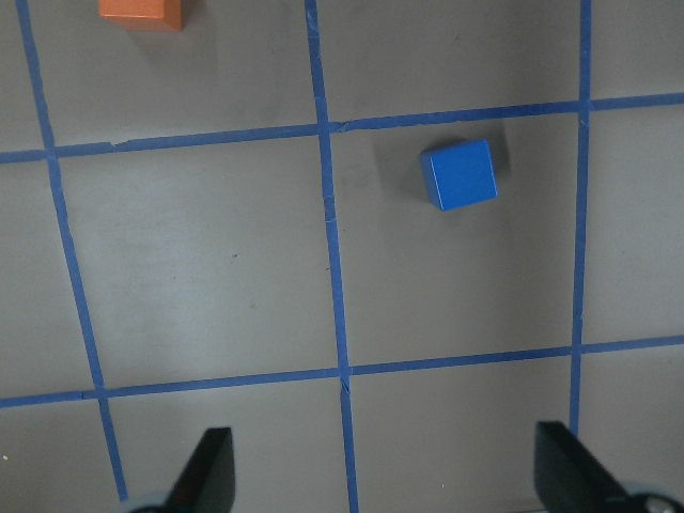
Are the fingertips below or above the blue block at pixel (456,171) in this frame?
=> below
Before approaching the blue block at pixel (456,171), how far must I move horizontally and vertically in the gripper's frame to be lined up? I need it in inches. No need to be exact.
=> right by 3in and up by 4in
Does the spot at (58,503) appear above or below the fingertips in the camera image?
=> below
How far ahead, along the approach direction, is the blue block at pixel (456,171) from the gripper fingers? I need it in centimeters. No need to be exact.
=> approx. 26cm
